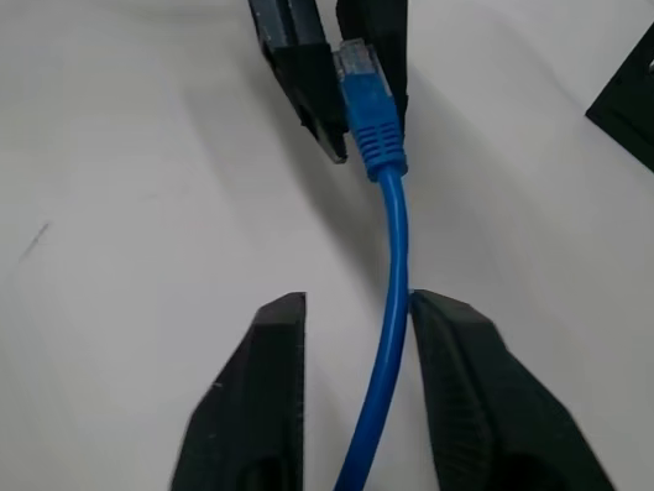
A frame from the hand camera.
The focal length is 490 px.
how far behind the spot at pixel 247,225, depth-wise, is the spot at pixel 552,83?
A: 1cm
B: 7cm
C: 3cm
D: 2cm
B
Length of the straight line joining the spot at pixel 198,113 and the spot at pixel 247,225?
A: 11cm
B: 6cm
B
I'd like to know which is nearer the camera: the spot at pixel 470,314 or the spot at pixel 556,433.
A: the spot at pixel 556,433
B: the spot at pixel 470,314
A
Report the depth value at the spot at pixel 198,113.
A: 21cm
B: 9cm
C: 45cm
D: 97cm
A
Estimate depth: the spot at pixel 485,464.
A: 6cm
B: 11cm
A
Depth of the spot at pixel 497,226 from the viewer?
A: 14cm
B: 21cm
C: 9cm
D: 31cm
B
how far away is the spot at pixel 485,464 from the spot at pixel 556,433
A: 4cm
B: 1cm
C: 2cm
B
